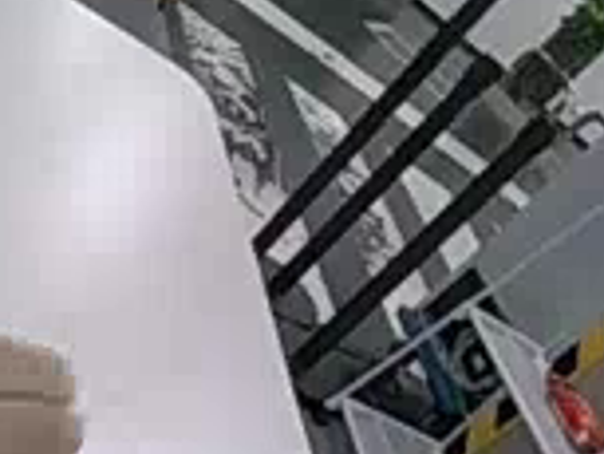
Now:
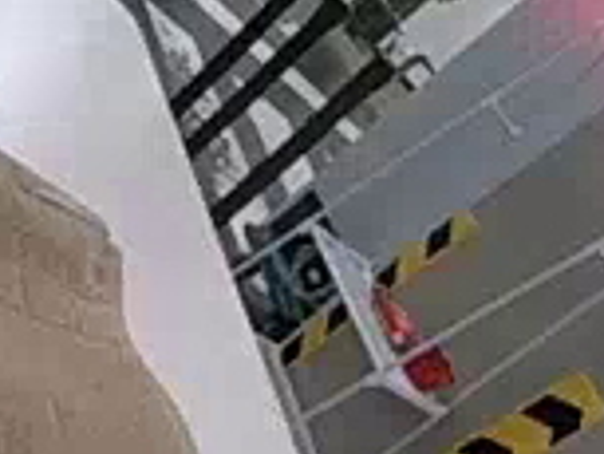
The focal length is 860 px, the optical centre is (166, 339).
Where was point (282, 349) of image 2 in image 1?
[444, 447]
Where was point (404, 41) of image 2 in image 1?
[575, 99]
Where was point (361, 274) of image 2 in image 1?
[532, 361]
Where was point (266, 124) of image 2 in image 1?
[421, 194]
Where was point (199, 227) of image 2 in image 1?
[261, 363]
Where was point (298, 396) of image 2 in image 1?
out of view
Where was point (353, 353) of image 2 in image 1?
out of view
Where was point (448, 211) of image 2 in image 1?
out of view
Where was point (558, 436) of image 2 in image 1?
out of view
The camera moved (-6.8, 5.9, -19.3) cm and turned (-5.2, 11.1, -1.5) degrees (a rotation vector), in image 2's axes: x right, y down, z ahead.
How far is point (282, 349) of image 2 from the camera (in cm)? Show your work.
In image 1: (444, 447)
Lens distortion: small
Corrected for the turn = (444, 447) rotated by (5.2, -11.1, 1.5) degrees = (266, 370)
Disparity in y = 370 - 349 = 21 px
Pixels from centre = 370 - 339 = 31 px
Depth = (focal length × move down - pixels from centre × move ahead) / disparity = (860 × 5.9 - 31 × (-19.3)) / 21 = (5074 - (-598.3)) / 21 = 5672.3 / 21 = 270.1 cm
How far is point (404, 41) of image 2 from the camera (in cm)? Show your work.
In image 1: (575, 99)
Lens distortion: small
Corrected for the turn = (575, 99) rotated by (5.2, -11.1, 1.5) degrees = (401, 41)
Disparity in x = 401 - 404 = -3 px, too small to triangulate
Estimated depth ≈ 1111.0 cm
